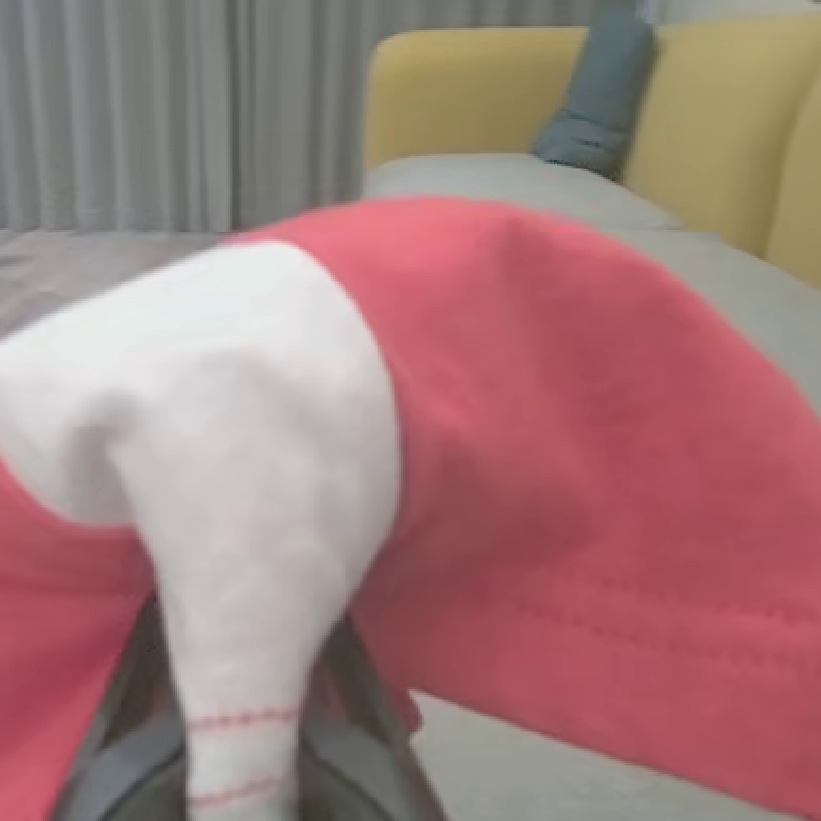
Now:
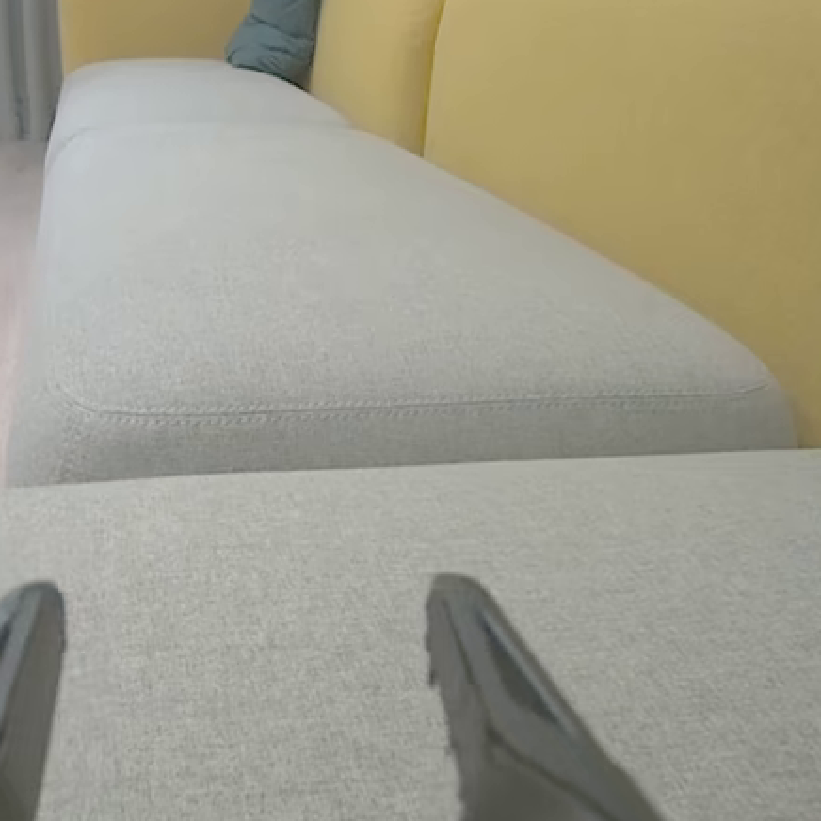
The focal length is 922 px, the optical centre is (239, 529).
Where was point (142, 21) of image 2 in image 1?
[449, 117]
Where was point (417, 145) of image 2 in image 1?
[759, 250]
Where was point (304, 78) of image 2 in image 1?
[618, 172]
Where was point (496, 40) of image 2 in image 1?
out of view
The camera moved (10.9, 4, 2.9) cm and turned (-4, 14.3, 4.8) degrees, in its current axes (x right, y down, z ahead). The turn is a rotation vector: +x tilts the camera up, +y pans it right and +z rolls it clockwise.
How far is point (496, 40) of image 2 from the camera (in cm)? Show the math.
In image 1: out of view, so can't triangulate
Estimated depth ≈ 125.3 cm
